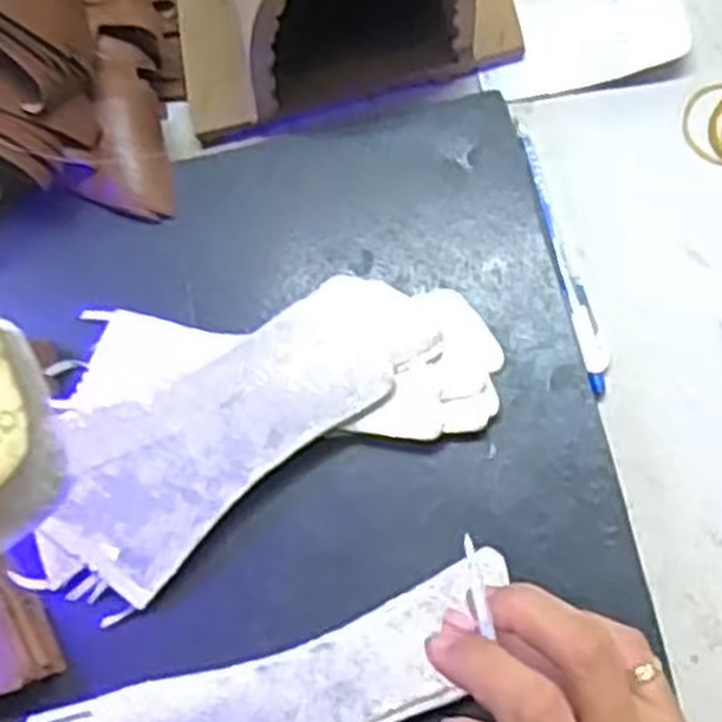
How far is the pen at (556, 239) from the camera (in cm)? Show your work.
Edges: (521, 118), (605, 393)
Physical size parallel to the image plane ≈ 13.1 cm
Apparent size = √((605 - 521)² + (393 - 118)²) = 288 px
Focal length ≈ 950 px
Distance from the camera = focal length · physical size / apparent size = 950 · 13.1 / 288 = 43.2 cm
